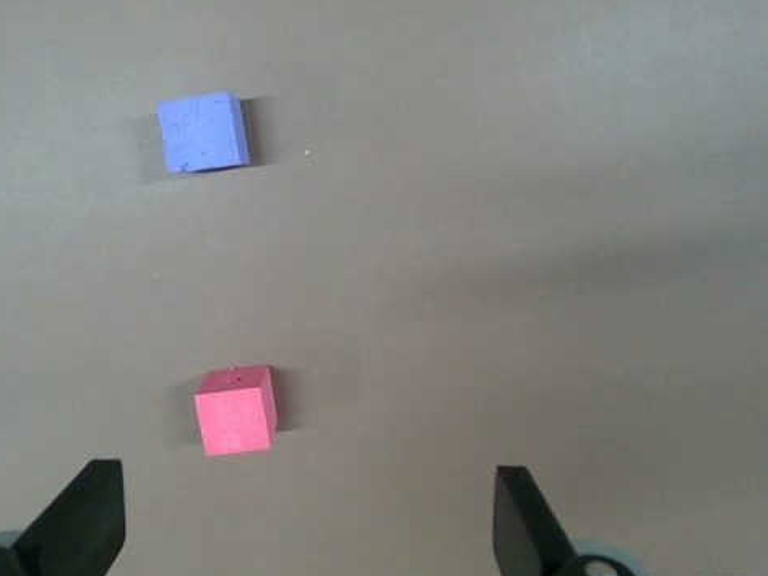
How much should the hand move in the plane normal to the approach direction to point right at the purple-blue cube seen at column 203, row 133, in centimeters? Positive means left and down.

[11.1, -13.8]

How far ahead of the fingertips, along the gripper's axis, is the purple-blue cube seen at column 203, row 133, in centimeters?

36.8

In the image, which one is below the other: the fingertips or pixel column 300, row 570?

pixel column 300, row 570

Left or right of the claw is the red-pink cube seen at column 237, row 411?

left

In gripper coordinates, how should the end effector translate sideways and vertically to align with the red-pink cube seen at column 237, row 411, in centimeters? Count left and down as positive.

[8.9, 10.3]

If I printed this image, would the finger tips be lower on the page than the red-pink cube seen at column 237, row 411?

yes

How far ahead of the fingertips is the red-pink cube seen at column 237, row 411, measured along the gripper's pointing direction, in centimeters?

38.6

